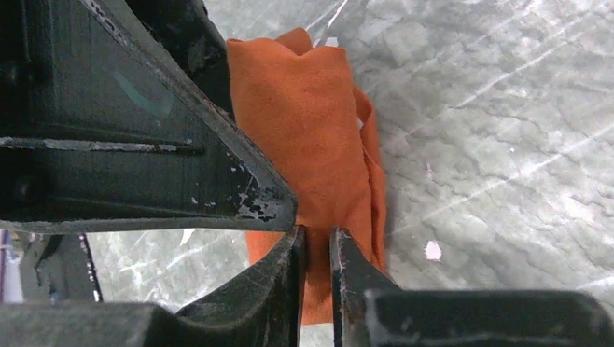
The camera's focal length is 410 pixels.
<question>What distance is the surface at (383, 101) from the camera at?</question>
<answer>174 mm.</answer>
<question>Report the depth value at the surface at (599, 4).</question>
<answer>124 mm.</answer>
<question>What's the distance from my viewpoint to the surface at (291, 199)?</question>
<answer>127 mm.</answer>
